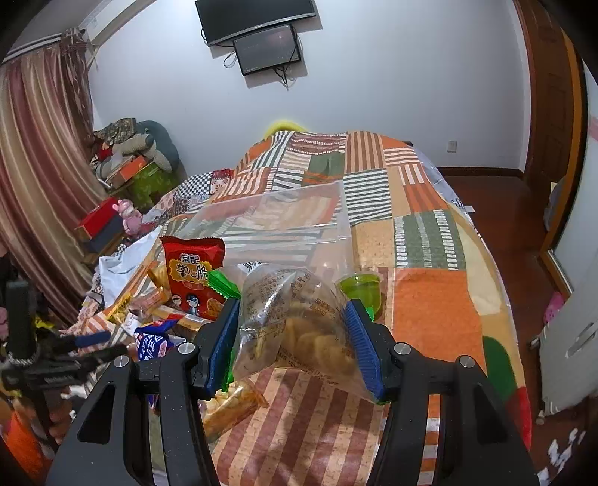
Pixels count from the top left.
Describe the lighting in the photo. Fairly even indoor light, dimmer at the edges.
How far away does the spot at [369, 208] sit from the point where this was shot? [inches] 17.5
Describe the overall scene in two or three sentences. A bedroom is seen from behind a black gripper with blue pads, in front of a bed with a colourful patchwork cover. Snack packets and a clear plastic container lie on the bed. Striped curtains and a pile of belongings are on the left, a screen is mounted on the far wall, and a brown door is on the right.
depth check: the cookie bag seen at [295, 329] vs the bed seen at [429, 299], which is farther bed
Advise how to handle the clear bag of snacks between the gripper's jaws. Grip it gently so the contents aren't crushed and the thin plastic doesn't tear.
